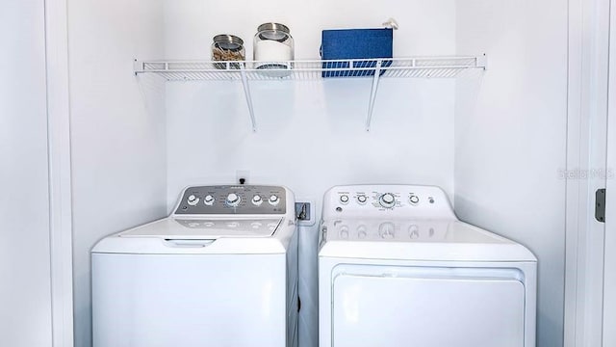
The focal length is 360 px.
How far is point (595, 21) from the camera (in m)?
1.074
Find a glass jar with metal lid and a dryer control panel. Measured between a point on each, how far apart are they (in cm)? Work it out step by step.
Glass jar with metal lid: at (273, 46), depth ≈ 159.0 cm
Dryer control panel: at (387, 201), depth ≈ 173.4 cm
Offset across the image ≈ 87.3 cm
Depth offset = 173.4 - 159.0 = 14.4 cm
Straight-line distance = sqrt(offset across the image^2 + depth offset^2) = sqrt(87.3^2 + 14.4^2) = 88.5 cm
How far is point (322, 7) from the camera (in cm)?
191.0
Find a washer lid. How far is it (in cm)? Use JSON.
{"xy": [205, 227], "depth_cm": 145.0}
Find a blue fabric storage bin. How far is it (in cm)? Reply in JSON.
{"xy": [355, 49], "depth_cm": 160.5}
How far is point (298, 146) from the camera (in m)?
1.936
